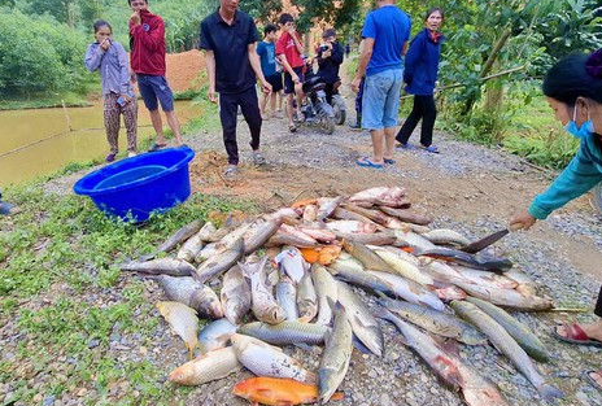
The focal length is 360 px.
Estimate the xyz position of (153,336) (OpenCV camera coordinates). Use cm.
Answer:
(-90, 81, 213)

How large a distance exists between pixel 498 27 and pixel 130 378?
288 inches

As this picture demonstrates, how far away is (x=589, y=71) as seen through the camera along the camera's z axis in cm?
153

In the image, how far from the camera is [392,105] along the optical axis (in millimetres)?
4791

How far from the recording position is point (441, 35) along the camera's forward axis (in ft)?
17.7

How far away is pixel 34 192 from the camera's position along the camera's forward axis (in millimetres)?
4250

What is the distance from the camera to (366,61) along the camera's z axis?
453 centimetres

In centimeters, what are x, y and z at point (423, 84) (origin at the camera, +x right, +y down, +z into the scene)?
(180, -177, 547)

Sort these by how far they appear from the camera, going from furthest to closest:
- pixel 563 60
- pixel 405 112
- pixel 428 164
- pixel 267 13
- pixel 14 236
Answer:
pixel 267 13
pixel 405 112
pixel 428 164
pixel 14 236
pixel 563 60

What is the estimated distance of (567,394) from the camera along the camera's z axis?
1.96 metres

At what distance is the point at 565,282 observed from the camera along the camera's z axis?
2976 mm

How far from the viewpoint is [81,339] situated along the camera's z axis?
2.06 meters

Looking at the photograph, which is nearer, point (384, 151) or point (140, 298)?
point (140, 298)

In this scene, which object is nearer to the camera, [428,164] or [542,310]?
[542,310]

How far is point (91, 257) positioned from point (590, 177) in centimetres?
333

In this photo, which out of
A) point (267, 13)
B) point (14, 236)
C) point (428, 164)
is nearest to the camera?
point (14, 236)

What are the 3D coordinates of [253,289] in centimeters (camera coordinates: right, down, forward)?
(-33, 58, 239)

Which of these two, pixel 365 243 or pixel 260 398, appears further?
pixel 365 243

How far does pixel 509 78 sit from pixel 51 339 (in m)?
7.07

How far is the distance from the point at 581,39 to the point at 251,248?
6131 millimetres

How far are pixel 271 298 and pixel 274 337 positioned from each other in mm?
295

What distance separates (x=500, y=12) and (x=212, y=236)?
6.03 m

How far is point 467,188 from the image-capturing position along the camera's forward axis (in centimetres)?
461
